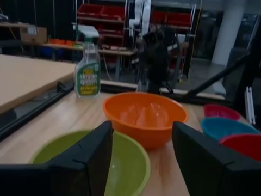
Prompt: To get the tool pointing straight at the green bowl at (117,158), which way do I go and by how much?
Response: It needs 0.035 m to the left and 0.173 m down.

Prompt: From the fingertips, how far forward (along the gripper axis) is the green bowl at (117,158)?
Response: Still 0.192 m.

